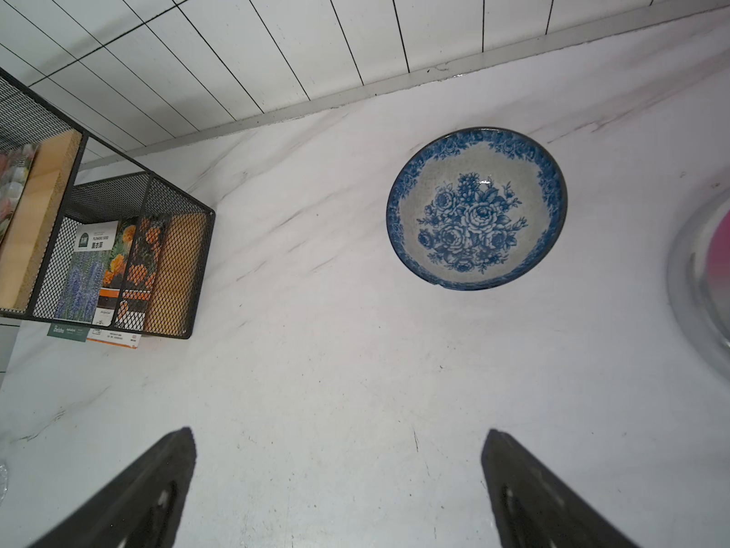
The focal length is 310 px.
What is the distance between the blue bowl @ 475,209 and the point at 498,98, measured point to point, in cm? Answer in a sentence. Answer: Taking depth into account, the blue bowl @ 475,209 and the point at 498,98 are 11.4 cm apart.
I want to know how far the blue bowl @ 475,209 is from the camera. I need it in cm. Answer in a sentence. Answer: The depth of the blue bowl @ 475,209 is 27.4 cm.
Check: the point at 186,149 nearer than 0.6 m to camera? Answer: Yes.
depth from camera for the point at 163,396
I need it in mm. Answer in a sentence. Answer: In camera coordinates, the point at 163,396 has a depth of 358 mm.
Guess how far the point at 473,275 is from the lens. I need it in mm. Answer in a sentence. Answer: The point at 473,275 lies at roughly 251 mm from the camera.
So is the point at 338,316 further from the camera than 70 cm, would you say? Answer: No.
